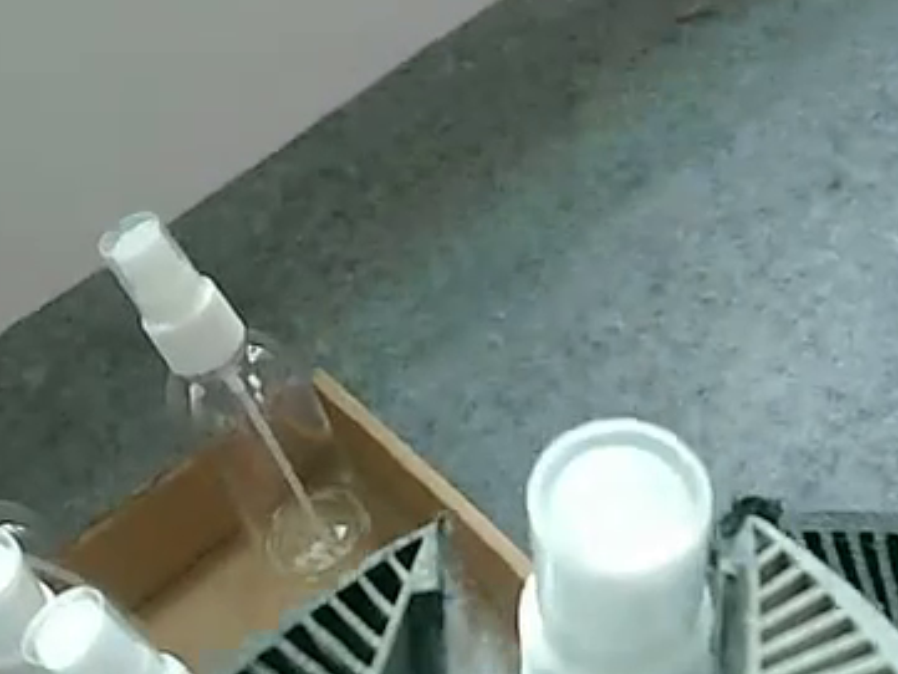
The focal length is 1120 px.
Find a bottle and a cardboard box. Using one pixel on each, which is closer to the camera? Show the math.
Bottle: pixel (247, 396), depth ≈ 32.2 cm
Cardboard box: pixel (170, 553), depth ≈ 38.3 cm
Depths: 32.2 < 38.3
Closer to the camera: bottle
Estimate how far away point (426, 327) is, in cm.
44.4
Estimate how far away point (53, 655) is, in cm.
20.7
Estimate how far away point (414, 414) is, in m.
0.417
